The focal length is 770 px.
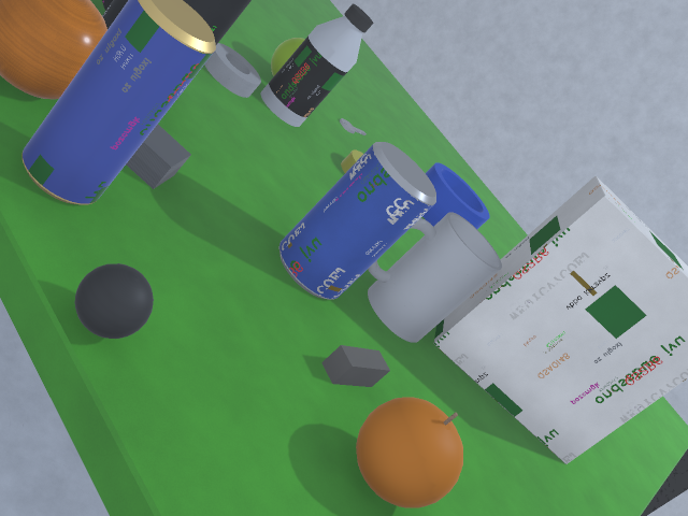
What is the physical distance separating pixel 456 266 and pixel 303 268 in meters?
0.13

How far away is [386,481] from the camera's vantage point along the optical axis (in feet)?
1.50

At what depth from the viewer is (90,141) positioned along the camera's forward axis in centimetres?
44.2

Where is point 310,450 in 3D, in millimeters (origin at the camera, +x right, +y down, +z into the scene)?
(-21, 118, 469)

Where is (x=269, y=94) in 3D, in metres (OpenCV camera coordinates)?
(-0.082, -0.180, 0.842)

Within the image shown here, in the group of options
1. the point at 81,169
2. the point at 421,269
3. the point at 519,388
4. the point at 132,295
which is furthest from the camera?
the point at 519,388

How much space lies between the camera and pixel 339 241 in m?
0.58

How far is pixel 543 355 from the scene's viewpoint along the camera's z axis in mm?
695

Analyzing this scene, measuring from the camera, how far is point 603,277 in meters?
0.66

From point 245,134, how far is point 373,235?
22.7cm

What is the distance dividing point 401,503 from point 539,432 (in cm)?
30.1

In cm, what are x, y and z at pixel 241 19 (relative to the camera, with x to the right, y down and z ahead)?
(-13.4, -31.2, 100.2)

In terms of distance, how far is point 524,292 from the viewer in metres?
0.68

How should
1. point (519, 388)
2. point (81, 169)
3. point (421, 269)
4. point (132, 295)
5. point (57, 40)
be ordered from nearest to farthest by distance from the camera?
point (132, 295), point (81, 169), point (57, 40), point (421, 269), point (519, 388)

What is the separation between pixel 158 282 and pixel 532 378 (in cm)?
38.0

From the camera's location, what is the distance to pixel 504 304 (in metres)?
0.68

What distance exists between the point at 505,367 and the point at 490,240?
0.43 metres

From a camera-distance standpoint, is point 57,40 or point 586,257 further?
point 586,257

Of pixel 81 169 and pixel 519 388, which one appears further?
pixel 519 388

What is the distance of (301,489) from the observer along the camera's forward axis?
43.8 cm

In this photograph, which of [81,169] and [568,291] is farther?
[568,291]

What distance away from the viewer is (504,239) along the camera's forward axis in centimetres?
117.6
